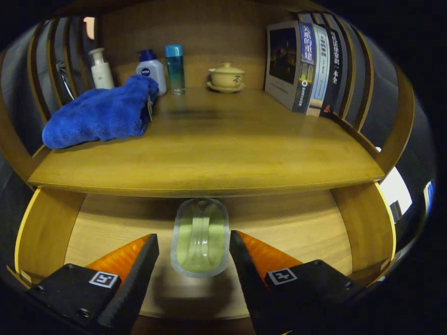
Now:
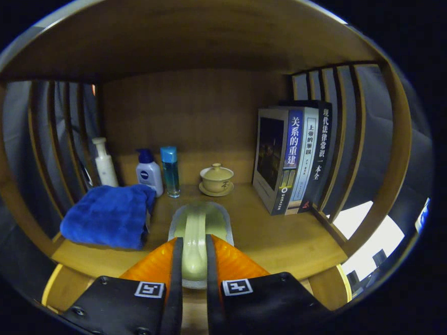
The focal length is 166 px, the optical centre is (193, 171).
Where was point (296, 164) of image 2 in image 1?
[313, 61]
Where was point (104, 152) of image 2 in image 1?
[101, 59]
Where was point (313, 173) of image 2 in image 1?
[331, 76]
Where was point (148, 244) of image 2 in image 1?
[148, 131]
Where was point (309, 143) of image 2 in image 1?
[323, 48]
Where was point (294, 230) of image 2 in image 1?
[320, 129]
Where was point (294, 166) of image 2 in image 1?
[312, 62]
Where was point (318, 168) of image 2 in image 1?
[335, 72]
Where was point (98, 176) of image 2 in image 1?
[93, 82]
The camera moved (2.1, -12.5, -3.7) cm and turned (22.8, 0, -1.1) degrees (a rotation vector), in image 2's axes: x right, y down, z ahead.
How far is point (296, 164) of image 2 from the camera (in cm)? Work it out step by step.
Match in image 1: (313, 61)
Lens distortion: too large to triangulate
Estimated depth ≈ 27.2 cm
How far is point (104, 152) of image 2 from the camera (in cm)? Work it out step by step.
Match in image 1: (101, 59)
Lens distortion: too large to triangulate
Estimated depth ≈ 37.9 cm
